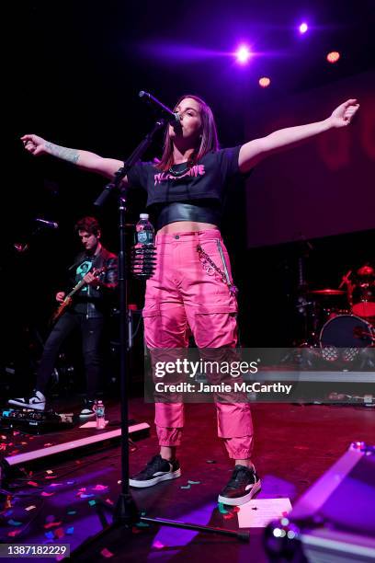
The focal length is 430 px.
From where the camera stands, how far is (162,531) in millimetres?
1859

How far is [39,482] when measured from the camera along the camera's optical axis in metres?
2.58

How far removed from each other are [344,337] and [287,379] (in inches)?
54.9

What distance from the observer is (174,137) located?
2471mm

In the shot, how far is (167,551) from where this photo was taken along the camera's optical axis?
168 cm

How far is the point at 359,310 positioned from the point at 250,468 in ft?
15.8

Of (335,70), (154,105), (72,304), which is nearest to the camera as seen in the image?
(154,105)

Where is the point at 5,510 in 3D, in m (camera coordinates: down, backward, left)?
(1.14, -2.16, 0.90)

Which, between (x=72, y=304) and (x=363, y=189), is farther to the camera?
(x=363, y=189)

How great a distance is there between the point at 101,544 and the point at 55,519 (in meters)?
0.38

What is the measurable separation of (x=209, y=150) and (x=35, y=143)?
3.22 feet

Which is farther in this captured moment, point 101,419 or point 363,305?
point 363,305

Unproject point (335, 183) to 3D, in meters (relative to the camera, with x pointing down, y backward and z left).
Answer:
(-1.70, -7.52, -2.57)

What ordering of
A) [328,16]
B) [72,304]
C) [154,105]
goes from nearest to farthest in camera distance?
[154,105], [72,304], [328,16]

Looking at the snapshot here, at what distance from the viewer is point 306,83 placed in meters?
7.90

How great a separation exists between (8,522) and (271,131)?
775 centimetres

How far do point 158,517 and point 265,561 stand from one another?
595 millimetres

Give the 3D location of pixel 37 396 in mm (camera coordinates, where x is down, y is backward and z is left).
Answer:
(1194, -4527, 1568)

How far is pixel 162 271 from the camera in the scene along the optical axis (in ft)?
7.86

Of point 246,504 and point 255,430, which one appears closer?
point 246,504

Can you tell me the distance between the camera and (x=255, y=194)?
8508 mm

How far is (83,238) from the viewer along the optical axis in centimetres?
484

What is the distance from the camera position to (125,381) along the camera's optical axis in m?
1.83
